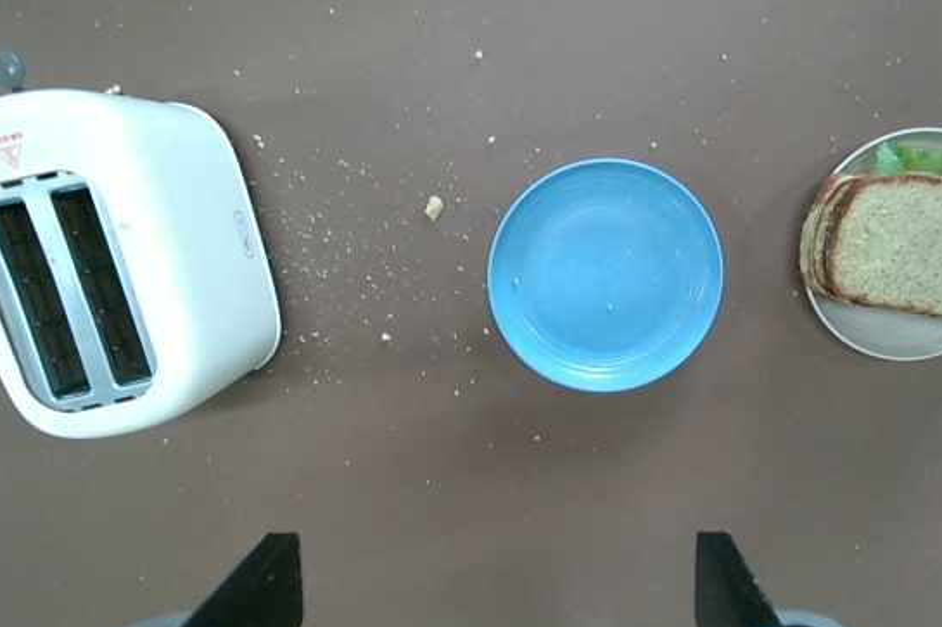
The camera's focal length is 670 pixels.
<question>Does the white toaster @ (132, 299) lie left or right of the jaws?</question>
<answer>Left.</answer>
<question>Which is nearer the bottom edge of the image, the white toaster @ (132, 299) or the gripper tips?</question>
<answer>The gripper tips.</answer>
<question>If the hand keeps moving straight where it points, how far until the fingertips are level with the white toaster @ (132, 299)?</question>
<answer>25.6 centimetres.</answer>
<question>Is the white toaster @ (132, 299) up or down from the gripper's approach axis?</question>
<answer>Up.</answer>
